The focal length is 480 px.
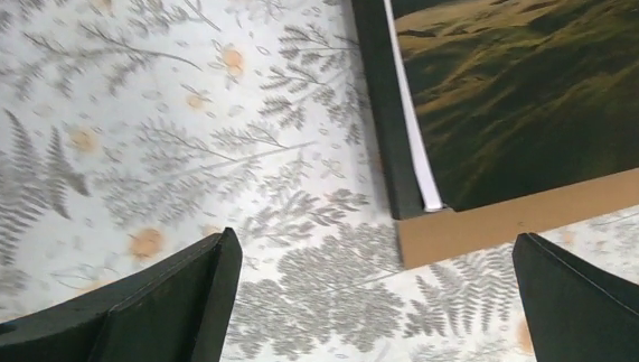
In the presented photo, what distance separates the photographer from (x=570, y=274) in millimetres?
99

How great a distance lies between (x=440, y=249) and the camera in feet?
1.334

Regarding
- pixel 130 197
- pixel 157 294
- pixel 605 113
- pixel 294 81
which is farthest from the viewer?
pixel 605 113

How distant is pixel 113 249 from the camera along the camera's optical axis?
35.2cm

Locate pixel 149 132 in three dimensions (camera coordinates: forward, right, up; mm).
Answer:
(357, -118, 34)

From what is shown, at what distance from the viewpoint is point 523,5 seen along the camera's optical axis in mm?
417

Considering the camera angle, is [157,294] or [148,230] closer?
[157,294]

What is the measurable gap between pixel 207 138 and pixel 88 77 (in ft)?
0.281

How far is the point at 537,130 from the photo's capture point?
1.339 feet

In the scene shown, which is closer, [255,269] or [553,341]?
[553,341]

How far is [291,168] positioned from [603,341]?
12.18 inches

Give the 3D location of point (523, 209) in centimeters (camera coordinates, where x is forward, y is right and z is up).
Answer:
(42.7, 18.9, -2.6)

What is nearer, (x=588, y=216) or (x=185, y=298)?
(x=185, y=298)

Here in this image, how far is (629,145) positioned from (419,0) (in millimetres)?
249

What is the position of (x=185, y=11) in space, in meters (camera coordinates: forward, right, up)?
(0.362, -0.096, 0.122)

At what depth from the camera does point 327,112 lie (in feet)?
1.271

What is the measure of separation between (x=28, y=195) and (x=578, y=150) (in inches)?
17.12

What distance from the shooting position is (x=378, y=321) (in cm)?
39.9

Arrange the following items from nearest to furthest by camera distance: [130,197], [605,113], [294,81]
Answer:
[130,197] → [294,81] → [605,113]

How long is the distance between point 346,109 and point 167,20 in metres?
0.145

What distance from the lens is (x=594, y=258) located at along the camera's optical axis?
17.91 inches

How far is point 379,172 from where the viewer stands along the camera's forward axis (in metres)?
0.398

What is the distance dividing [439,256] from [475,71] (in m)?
0.163
